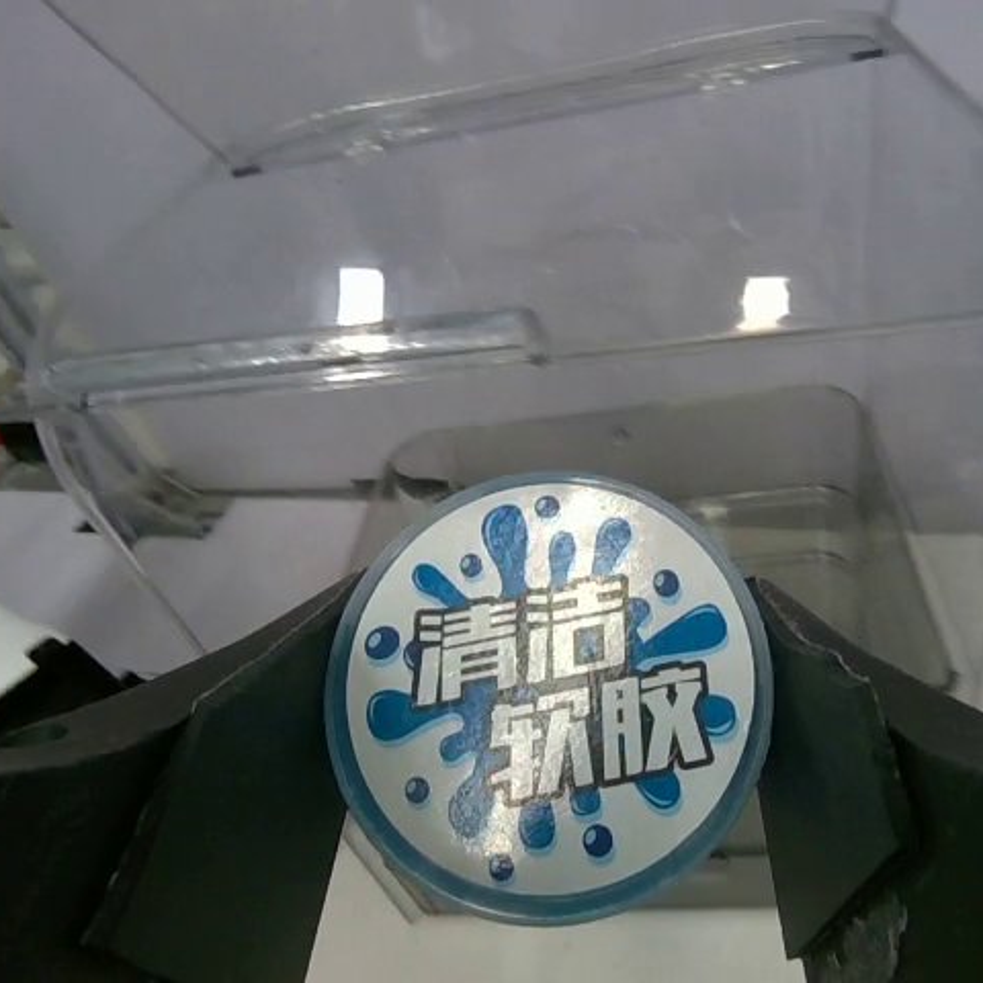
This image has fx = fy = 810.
- Compute the depth of the blue-and-white splash label in camera coordinates. Answer in cm. Just the number.
= 10.9
- Quick check: width of the blue-and-white splash label? Answer in cm. Just the number.
= 6.0
